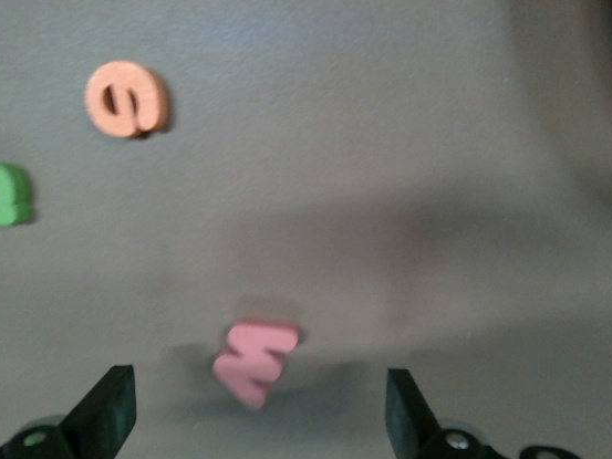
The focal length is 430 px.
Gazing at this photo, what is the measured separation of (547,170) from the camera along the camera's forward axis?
148 millimetres

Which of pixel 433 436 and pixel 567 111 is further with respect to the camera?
pixel 567 111

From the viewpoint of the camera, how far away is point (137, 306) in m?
0.167

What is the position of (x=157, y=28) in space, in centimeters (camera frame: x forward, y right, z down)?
(14.7, -5.2, -7.1)

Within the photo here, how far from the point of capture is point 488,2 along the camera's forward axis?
139 mm

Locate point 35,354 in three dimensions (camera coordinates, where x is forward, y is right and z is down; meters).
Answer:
(0.174, -0.112, 0.052)

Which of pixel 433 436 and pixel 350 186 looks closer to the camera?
pixel 433 436

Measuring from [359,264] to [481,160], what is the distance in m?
0.056

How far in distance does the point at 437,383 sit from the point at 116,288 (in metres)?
0.130

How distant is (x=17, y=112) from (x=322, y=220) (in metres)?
0.121

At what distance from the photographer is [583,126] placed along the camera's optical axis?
144mm

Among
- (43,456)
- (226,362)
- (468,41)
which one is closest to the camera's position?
(43,456)

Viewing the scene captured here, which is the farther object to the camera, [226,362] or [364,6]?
[226,362]

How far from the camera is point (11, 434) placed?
18.2 centimetres

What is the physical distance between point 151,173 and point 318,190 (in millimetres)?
62

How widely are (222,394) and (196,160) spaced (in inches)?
3.69

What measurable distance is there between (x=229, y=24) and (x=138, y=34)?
0.033 meters

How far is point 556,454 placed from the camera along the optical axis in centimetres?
9.9

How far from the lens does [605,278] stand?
0.506 feet

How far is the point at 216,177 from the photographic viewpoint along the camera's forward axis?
0.510 feet

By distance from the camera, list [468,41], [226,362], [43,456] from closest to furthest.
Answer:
[43,456] < [468,41] < [226,362]

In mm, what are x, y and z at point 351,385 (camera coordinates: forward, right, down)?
(169, 18, 61)

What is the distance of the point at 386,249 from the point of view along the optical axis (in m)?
0.157
